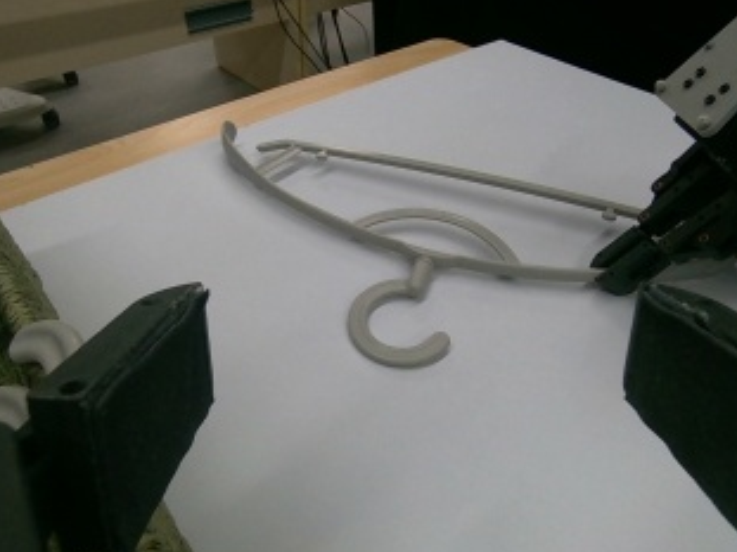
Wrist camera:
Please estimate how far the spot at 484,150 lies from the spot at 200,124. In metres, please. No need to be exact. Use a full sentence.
Between the spot at 484,150 and the spot at 200,124, the distance is 0.28 metres.
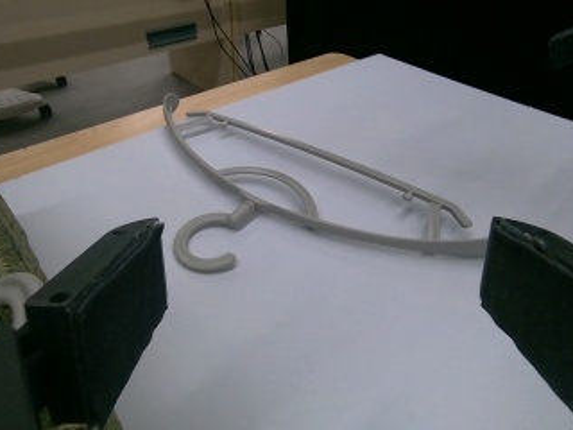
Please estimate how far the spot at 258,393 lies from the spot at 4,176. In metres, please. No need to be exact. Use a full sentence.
Between the spot at 258,393 and the spot at 4,176, the distance is 0.37 metres.
